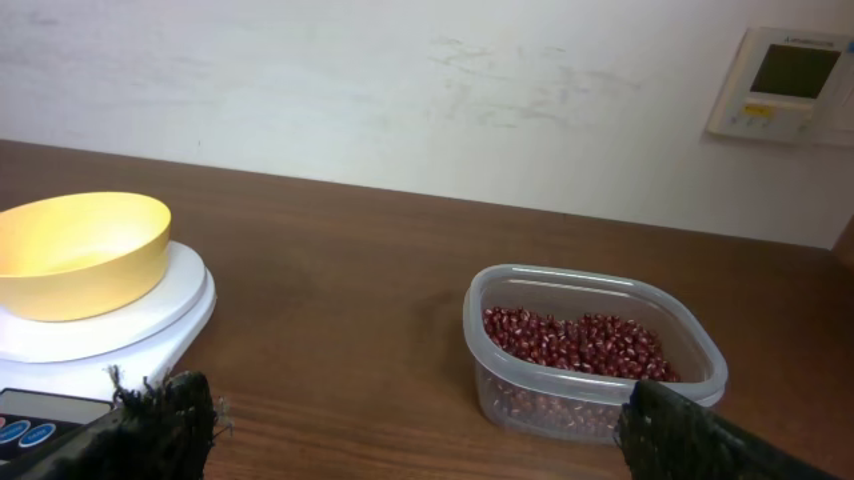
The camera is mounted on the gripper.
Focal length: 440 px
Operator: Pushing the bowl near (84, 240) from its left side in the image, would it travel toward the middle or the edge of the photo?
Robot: the middle
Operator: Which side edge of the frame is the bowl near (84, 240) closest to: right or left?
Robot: left
